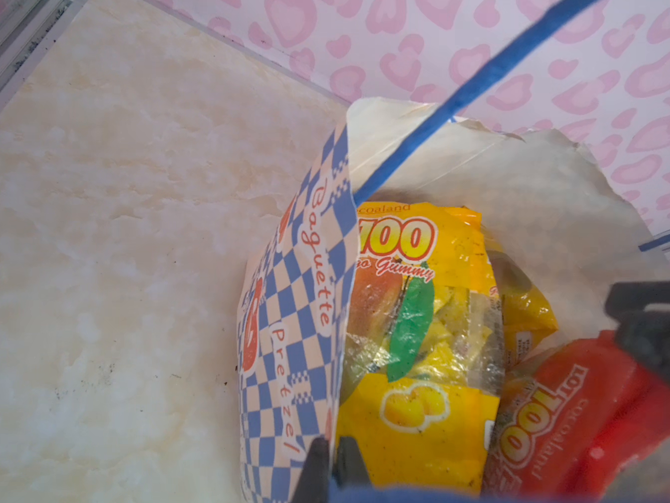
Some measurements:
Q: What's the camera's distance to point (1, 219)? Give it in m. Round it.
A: 0.29m
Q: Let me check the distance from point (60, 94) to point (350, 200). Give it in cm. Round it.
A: 42cm
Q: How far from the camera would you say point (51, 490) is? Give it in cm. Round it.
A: 24cm
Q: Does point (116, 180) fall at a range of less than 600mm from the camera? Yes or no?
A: Yes
